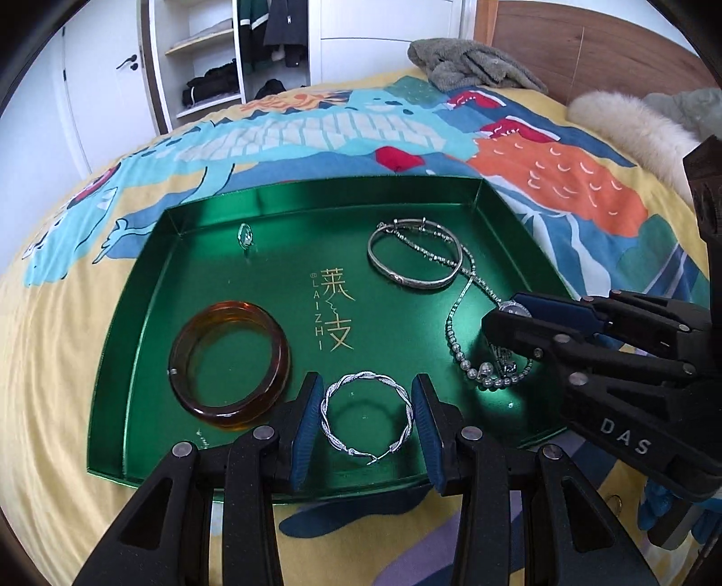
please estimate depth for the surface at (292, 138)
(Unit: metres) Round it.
0.33 m.
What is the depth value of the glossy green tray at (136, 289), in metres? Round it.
0.15 m.
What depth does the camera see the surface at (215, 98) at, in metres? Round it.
0.94 m.
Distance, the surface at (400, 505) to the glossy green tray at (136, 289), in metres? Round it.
0.22 m.
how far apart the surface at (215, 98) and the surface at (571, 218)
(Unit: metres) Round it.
1.53 m.
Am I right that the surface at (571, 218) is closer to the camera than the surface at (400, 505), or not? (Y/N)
N.
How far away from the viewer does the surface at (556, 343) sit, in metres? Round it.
0.09 m.
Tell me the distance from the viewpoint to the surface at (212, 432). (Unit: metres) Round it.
0.12 m.
